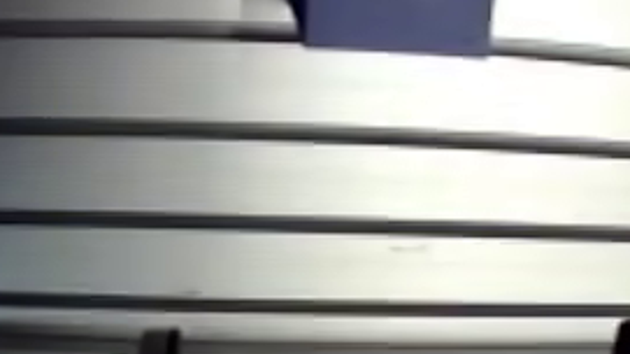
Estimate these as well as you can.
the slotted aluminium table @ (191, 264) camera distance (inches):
18.1
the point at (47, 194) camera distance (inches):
17.1
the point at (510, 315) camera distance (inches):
19.5
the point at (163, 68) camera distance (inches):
16.4
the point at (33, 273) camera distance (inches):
17.8
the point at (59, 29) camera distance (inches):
16.0
